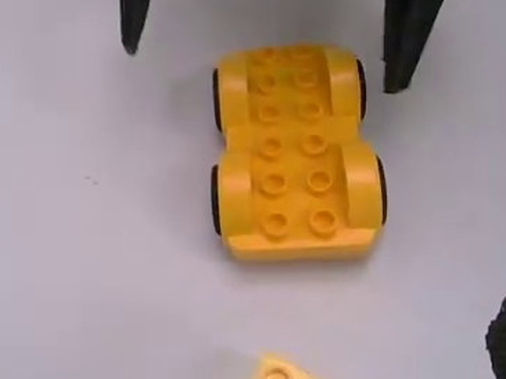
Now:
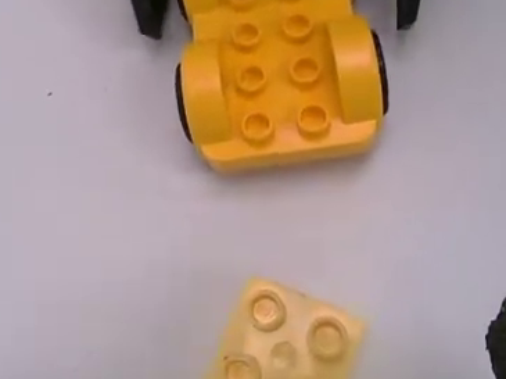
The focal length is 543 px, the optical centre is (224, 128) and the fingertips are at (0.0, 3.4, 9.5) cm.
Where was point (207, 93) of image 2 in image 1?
[238, 193]
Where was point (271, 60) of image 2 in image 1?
[291, 169]
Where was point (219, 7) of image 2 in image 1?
[250, 123]
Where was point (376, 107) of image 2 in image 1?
[377, 217]
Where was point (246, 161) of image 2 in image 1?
[264, 253]
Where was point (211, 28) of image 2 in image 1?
[243, 139]
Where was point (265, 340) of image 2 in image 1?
out of view
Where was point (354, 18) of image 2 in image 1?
[360, 142]
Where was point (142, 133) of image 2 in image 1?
[171, 222]
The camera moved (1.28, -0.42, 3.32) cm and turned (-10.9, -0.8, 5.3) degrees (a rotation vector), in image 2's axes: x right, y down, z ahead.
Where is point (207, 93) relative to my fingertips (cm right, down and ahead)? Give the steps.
In image 1: (238, 193)
Lens distortion: small
With the camera's turn undone = (238, 193) rotated by (10.9, 0.8, -5.3) degrees = (247, 88)
Shift in x = 247 - 207 = 40 px
Pixels from centre = 247 - 224 = 23 px
Depth = (focal length × move right - pixels from centre × move ahead) / shift = (543 × 1.28 - 23 × 3.32) / 40 = (695.04 - 76.36) / 40 = 618.68 / 40 = 15.5 cm
Right of the camera = (x - centre x) × depth / focal length = (207 - 224) × 15.5 / 543 = -0.5 cm
Down from the camera = (y - centre y) × depth / focal length = (93 - 128) × 15.5 / 543 = -1.0 cm
Offset = (right, down, depth) - fingertips = (-0.5, -1.0, 15.5) - (0.0, 3.4, 9.5) = (-0.5, -4.4, 6.0) cm
Would closing now pinch that exact spot? no
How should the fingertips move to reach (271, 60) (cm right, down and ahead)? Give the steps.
In image 1: (291, 169)
Lens distortion: small
With the camera's turn undone = (291, 169) rotated by (10.9, 0.8, -5.3) degrees = (298, 59)
Shift in x = 298 - 271 = 27 px
Pixels from centre = 298 - 224 = 74 px
Depth = (focal length × move right - pixels from centre × move ahead) / shift = (543 × 1.28 - 74 × 3.32) / 27 = (695.04 - 245.68) / 27 = 449.36 / 27 = 16.6 cm
Right of the camera = (x - centre x) × depth / focal length = (271 - 224) × 16.6 / 543 = 1.4 cm
Down from the camera = (y - centre y) × depth / focal length = (60 - 128) × 16.6 / 543 = -2.1 cm
Offset = (right, down, depth) - fingertips = (1.4, -2.1, 16.6) - (0.0, 3.4, 9.5) = (1.4, -5.5, 7.1) cm
Would closing now pinch that exact spot? no
